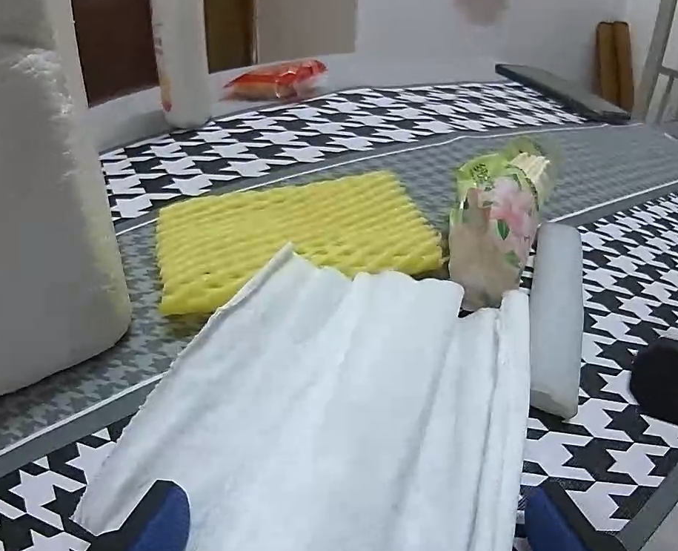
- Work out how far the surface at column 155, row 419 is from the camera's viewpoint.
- The surface at column 155, row 419 sits about 11.8 cm away.
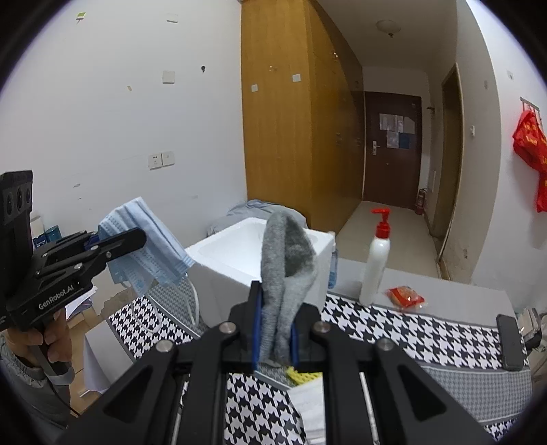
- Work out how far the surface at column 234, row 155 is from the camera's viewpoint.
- The surface at column 234, row 155 sits about 153.2 cm away.
